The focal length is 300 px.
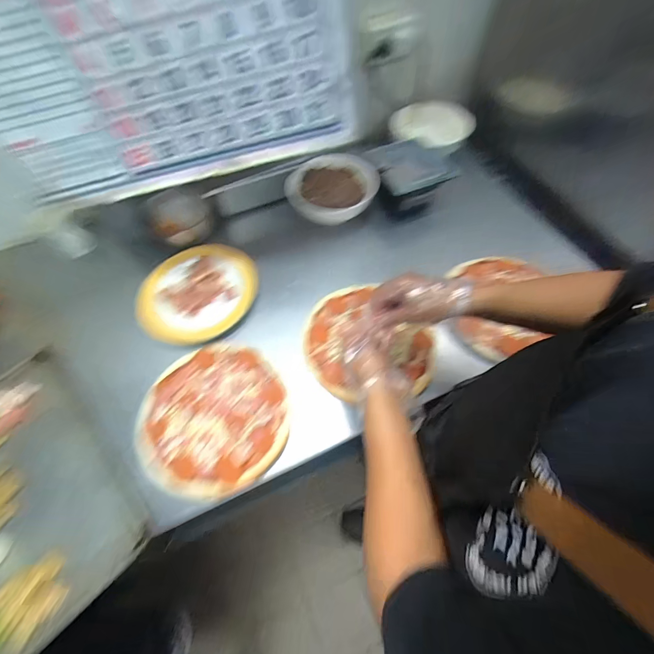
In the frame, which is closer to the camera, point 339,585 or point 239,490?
point 239,490

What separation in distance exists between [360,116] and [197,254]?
0.775 meters

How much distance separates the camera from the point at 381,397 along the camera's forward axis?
1.258 ft

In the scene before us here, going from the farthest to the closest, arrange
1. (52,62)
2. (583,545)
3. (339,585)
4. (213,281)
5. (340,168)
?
(339,585) > (340,168) > (213,281) > (52,62) > (583,545)

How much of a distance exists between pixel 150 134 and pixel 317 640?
1.548 meters

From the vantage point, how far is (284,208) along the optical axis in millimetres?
837

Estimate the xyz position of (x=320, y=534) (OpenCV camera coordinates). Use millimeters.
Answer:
(-25, 834, 1218)

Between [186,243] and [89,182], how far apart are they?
0.219 meters

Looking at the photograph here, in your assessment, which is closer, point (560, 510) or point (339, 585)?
point (560, 510)

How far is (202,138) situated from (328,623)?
1.517 metres

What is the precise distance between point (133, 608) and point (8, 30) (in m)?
1.518

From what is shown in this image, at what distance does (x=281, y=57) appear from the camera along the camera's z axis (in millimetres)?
435

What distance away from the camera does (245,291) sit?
66.8cm

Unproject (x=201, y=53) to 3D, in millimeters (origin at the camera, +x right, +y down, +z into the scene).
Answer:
(-175, -380, 420)

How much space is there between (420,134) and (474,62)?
0.590m

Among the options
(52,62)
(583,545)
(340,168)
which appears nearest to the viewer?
(583,545)

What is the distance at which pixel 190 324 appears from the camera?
654mm

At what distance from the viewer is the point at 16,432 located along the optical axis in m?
0.534

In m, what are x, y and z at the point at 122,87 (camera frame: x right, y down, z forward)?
(-0.291, -0.340, 0.430)

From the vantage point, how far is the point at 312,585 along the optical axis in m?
1.156

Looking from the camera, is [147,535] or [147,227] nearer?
[147,535]

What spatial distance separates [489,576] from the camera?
19.0cm

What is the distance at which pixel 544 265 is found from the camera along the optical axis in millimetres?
851
